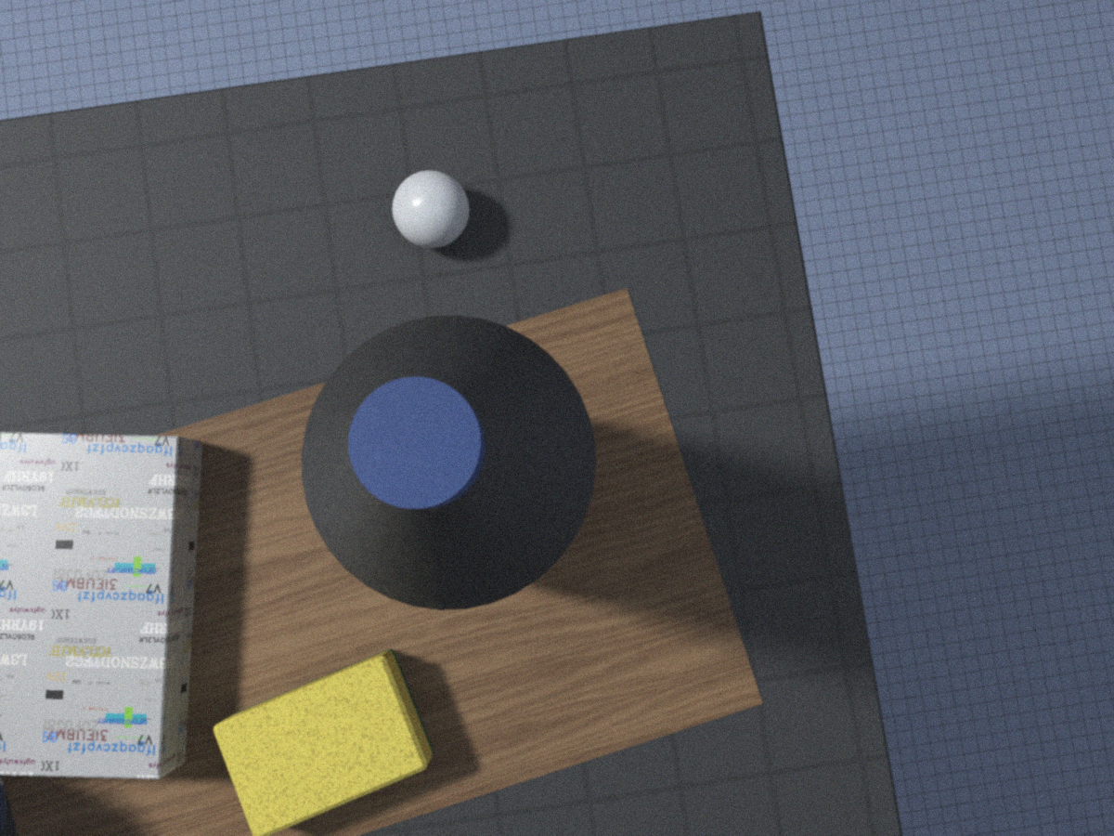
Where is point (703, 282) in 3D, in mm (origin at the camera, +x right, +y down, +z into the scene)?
(76, -70, 567)

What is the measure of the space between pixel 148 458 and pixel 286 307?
104mm

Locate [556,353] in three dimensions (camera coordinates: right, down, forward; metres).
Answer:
(0.000, -0.033, 0.563)

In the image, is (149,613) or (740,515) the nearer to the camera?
(149,613)

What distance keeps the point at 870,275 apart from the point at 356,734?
1.14m

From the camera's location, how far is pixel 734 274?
568mm

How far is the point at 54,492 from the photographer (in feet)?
1.71

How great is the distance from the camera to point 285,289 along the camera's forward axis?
1.860ft

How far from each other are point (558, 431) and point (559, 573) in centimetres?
25.7

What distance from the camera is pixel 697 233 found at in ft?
1.87

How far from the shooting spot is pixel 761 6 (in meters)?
1.51

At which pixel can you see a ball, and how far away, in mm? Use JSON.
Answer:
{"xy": [431, 209], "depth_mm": 532}

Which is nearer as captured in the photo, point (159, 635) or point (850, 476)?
point (159, 635)

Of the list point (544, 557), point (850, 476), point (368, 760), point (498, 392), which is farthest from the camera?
point (850, 476)

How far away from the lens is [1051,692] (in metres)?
1.42

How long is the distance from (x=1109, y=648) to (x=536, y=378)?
1368 mm

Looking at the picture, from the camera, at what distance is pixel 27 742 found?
50.9 cm

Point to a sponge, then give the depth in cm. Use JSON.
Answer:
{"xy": [324, 743], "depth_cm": 51.4}

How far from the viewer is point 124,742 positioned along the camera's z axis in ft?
1.67
